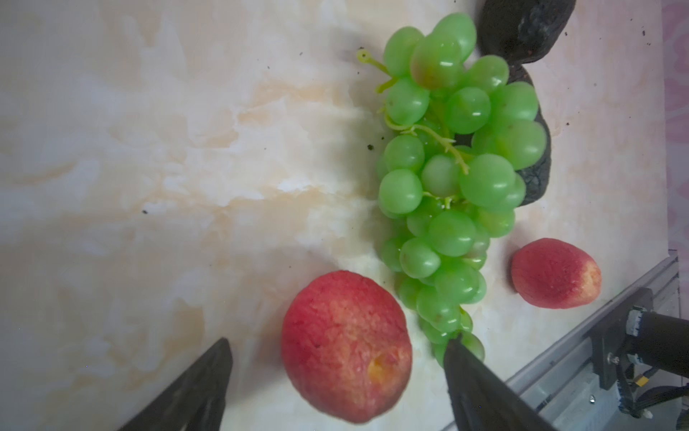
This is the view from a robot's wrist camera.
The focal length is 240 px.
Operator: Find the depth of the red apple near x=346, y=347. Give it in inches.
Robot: 3 in.
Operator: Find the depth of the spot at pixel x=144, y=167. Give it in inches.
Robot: 4 in.
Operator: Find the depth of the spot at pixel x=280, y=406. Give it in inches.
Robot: 5 in.
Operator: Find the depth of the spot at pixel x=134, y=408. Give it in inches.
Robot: 4 in.
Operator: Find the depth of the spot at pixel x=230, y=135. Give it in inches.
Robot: 4 in.
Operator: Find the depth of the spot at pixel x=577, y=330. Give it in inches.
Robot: 11 in.
